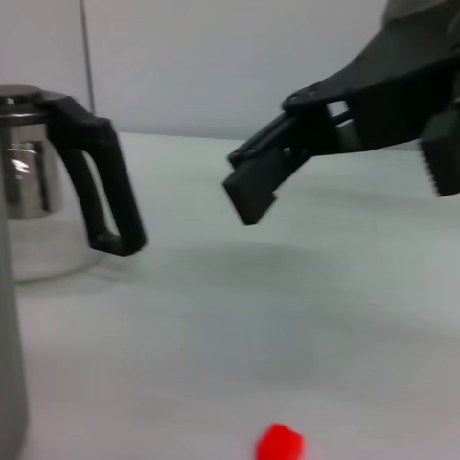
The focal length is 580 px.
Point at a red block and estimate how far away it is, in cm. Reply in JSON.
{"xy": [279, 444], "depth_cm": 25.1}
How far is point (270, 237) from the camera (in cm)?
48.0
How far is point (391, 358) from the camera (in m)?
0.33
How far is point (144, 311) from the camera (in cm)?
37.0
